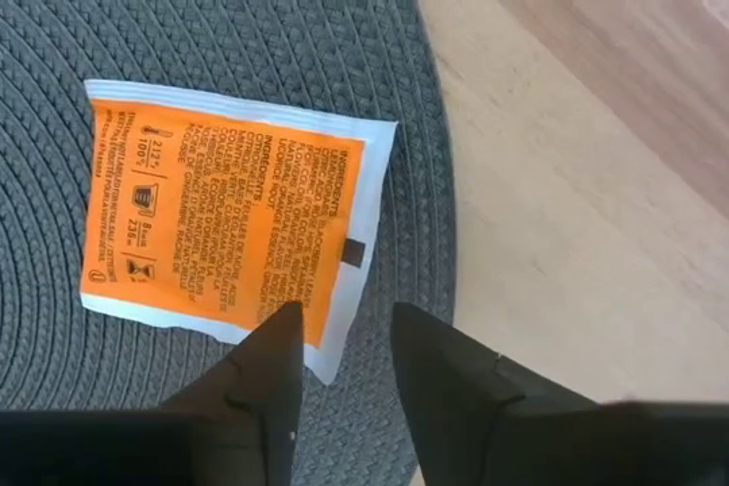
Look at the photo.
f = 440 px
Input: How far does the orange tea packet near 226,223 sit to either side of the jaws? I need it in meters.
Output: left 0.032
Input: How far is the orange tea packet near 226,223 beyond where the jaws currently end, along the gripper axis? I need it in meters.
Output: 0.014
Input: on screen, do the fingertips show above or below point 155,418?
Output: above
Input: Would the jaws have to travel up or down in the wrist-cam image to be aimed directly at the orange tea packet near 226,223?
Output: up
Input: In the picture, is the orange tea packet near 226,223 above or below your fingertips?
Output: above
